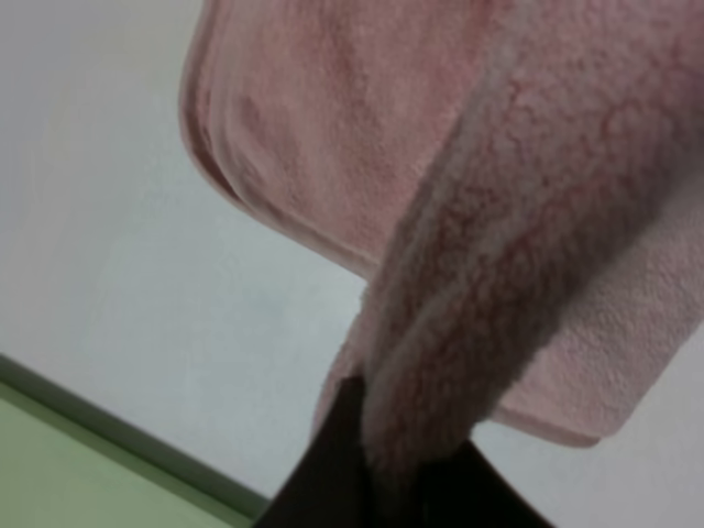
Need to know if the point at column 120, row 382 is further from the camera than the point at column 237, row 51. Answer yes or no. Yes.
Need to know if the point at column 96, row 205 is further from the camera than the point at column 100, row 495. Answer yes or no. No.
From the camera's point of view, is the point at column 35, row 246 more than 20 cm away? Answer yes or no. Yes.
what is distance of the point at column 191, row 438 to the camera From the viewpoint of this photo, the point at column 191, row 438 is 29.3 cm away.
